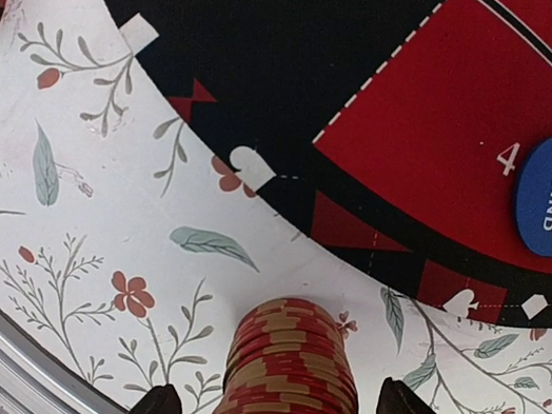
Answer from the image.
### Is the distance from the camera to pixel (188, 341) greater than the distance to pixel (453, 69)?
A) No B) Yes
B

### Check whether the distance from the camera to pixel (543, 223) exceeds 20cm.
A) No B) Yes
A

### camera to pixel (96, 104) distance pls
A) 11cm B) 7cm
A

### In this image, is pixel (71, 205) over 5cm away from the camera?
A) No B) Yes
B

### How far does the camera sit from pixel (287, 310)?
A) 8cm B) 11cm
B

